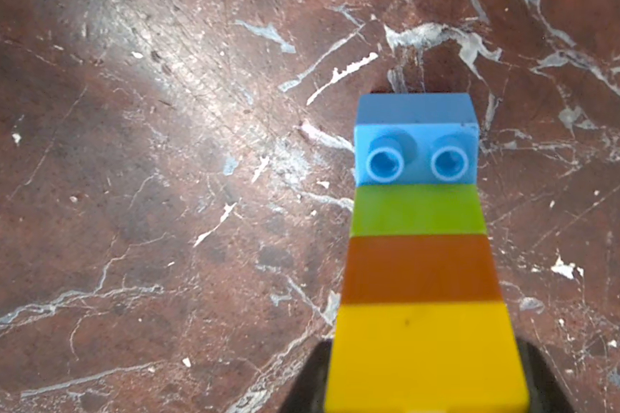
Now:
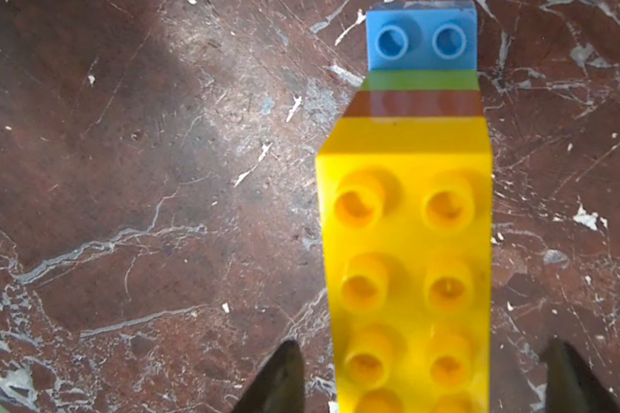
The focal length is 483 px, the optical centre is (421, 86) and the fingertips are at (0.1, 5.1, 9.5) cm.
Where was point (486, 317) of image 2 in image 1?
out of view
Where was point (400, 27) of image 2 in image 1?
[394, 146]
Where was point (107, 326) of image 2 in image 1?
[52, 385]
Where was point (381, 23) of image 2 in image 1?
[373, 139]
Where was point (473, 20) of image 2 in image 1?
[472, 125]
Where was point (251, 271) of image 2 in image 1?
[214, 327]
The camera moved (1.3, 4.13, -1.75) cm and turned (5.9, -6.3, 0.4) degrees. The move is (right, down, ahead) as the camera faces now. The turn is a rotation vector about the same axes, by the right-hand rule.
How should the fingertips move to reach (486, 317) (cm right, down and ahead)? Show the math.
Same point in image 1: out of view, so can't triangulate
Depth: about 9.2 cm
Right of the camera: about 1.2 cm
Down from the camera: about 4.1 cm
Offset = (right, down, depth) - fingertips = (1.2, 4.1, 9.2) - (0.1, 5.1, 9.5) = (1.1, -1.0, -0.3) cm
If I closed now, would that point be between the fingertips? maybe
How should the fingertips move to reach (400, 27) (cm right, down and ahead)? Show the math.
Same point in image 1: (394, 146)
Lens distortion: small
Without the rotation = (394, 146) rotated by (-5.9, 6.3, -0.4) degrees = (448, 197)
Disparity in y = 197 - 27 = 170 px
Pixels from centre = 197 - 86 = 111 px
Depth = (focal length * move down - pixels from centre * move ahead) / disparity = (483 * 4.13 - 111 * (-1.75)) / 170 = (1994.79 - (-194.25)) / 170 = 2189.04 / 170 = 12.9 cm
Right of the camera = (x - centre x) * depth / focal length = (400 - 421) * 12.9 / 483 = -0.6 cm
Down from the camera = (y - centre y) * depth / focal length = (27 - 86) * 12.9 / 483 = -1.6 cm
Offset = (right, down, depth) - fingertips = (-0.6, -1.6, 12.9) - (0.1, 5.1, 9.5) = (-0.7, -6.7, 3.4) cm
If I closed now, would that point be between the fingertips? no
